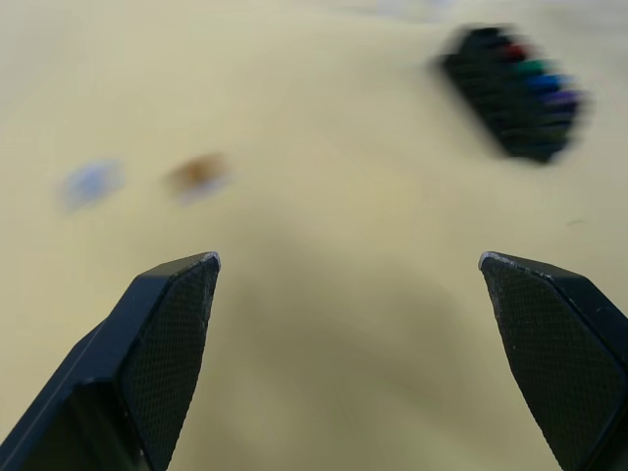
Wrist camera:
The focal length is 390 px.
please estimate depth for the spot at <555, 296>
Answer in cm. Just the number. 7.1
From the camera, how far is the spot at <178, 327>? Answer in cm. Just the number. 7.5
How much extra distance from the camera does the spot at <532, 135> have compared with the spot at <597, 290>? Answer in cm. Just the number. 13.4
Estimate the real-world distance between the spot at <555, 296> and the spot at <178, 327>. Answer in cm. Just the number. 7.2
